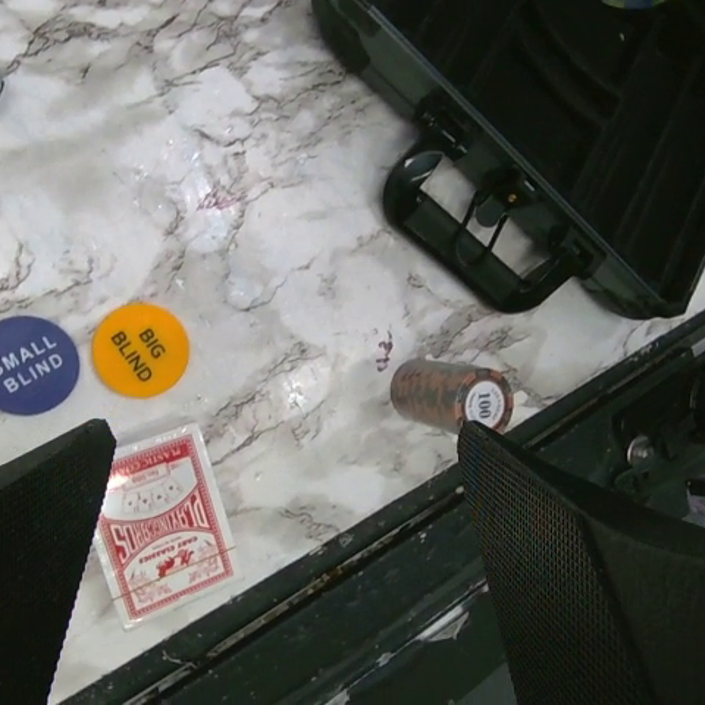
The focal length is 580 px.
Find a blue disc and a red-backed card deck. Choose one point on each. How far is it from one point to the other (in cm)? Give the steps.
Blue disc: at (22, 360), depth: about 27.5 cm
Red-backed card deck: at (166, 551), depth: about 29.0 cm
Offset across the image: about 11.7 cm
Depth offset = 29.0 - 27.5 = 1.5 cm
Total distance = sqrt(offset across the image^2 + depth offset^2) = sqrt(11.7^2 + 1.5^2) = 11.8 cm
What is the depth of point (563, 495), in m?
0.094
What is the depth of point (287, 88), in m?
0.327
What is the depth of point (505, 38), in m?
0.362
